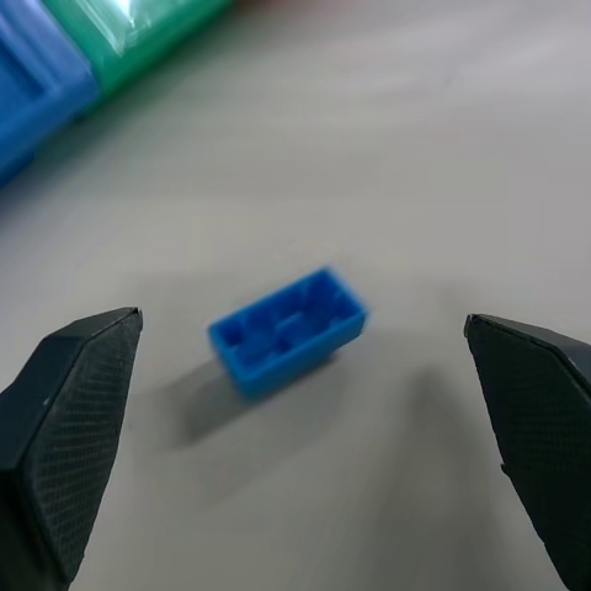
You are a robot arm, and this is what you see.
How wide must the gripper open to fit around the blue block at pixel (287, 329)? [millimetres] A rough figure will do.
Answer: ~20 millimeters.
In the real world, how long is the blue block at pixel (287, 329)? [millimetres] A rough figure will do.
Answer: ~33 millimeters.
